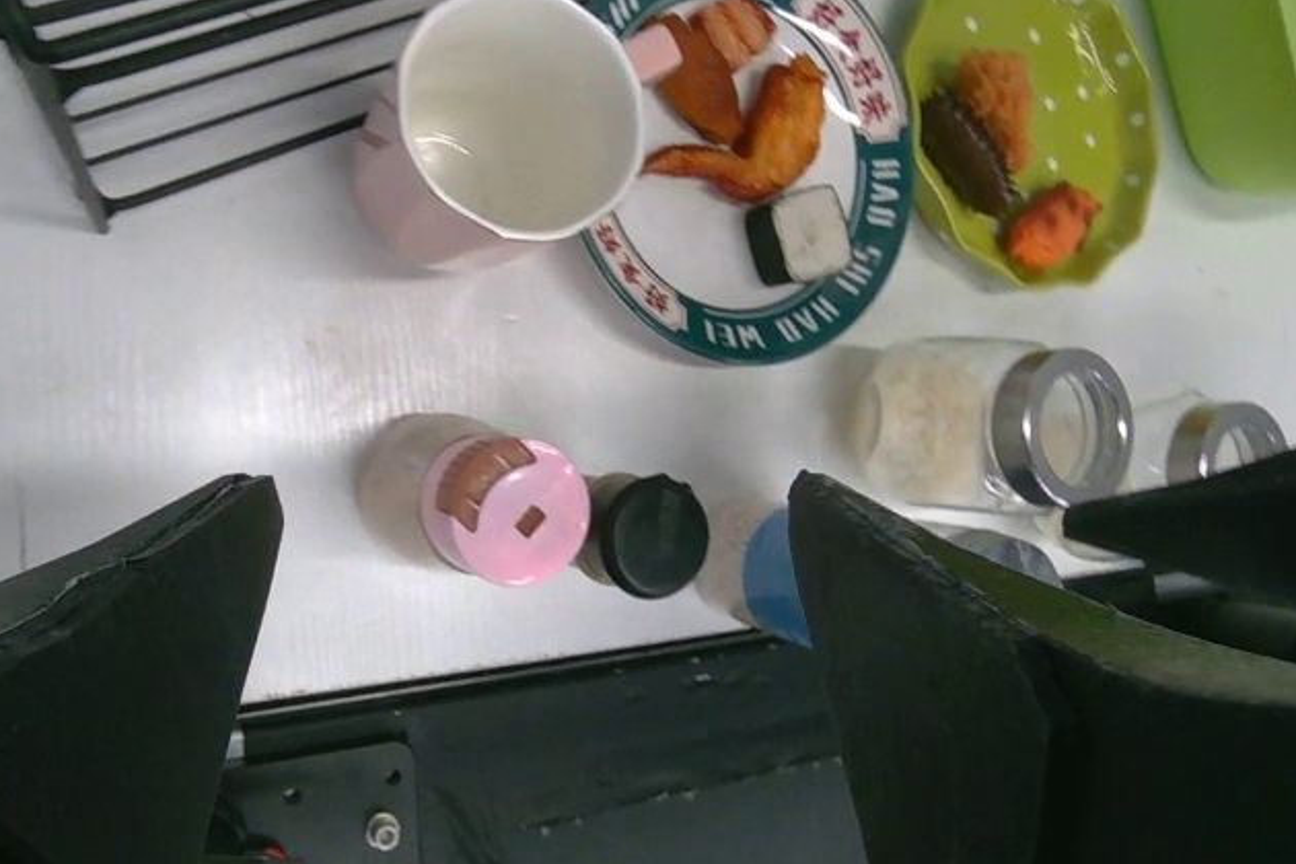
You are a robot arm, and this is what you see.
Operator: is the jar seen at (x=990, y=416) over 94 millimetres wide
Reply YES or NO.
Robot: NO
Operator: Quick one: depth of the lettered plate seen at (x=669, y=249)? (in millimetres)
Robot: approximately 417 millimetres
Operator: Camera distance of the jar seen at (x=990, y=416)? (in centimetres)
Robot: approximately 37.6 centimetres
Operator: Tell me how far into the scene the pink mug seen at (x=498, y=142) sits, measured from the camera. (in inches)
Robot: approximately 13.9 inches
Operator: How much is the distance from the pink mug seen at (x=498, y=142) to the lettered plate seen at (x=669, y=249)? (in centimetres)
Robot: approximately 10.5 centimetres
